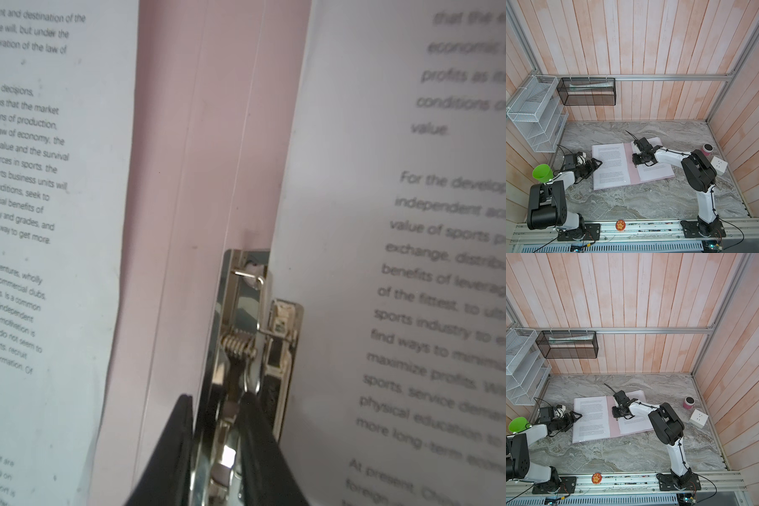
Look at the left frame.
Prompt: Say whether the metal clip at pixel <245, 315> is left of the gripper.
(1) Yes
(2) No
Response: 2

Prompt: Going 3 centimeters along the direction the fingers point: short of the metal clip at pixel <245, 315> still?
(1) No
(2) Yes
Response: 1

